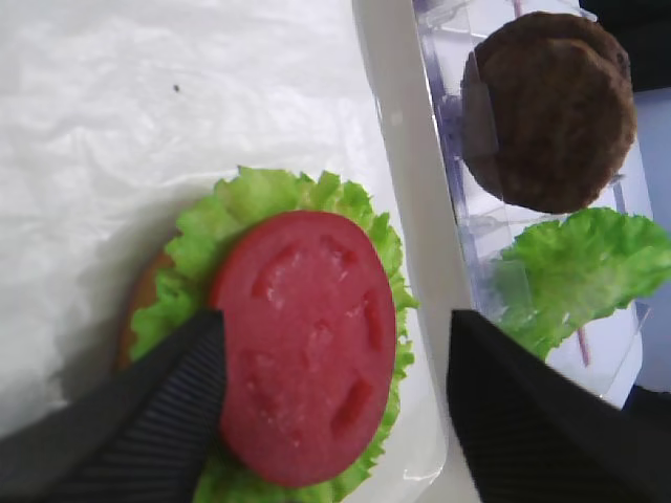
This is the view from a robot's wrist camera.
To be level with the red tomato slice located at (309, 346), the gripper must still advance 3 cm.
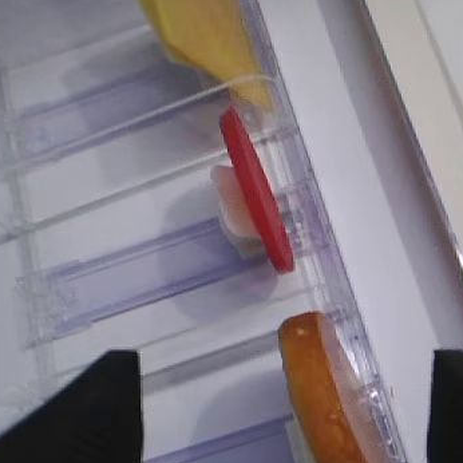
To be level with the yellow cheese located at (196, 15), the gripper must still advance 25 cm.
